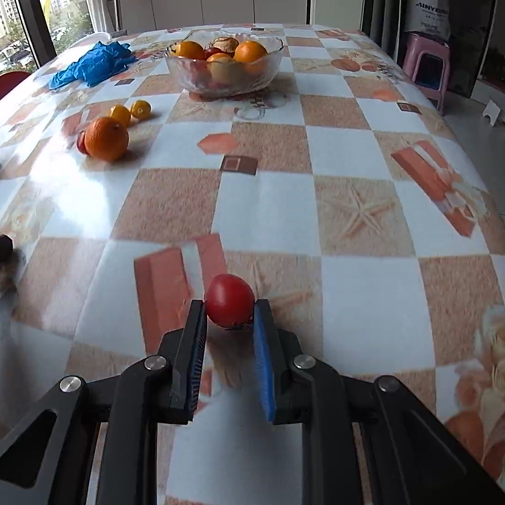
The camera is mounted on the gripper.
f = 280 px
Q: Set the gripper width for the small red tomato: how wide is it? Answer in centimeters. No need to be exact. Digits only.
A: 2
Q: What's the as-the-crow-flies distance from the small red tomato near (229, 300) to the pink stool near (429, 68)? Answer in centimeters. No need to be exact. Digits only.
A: 178
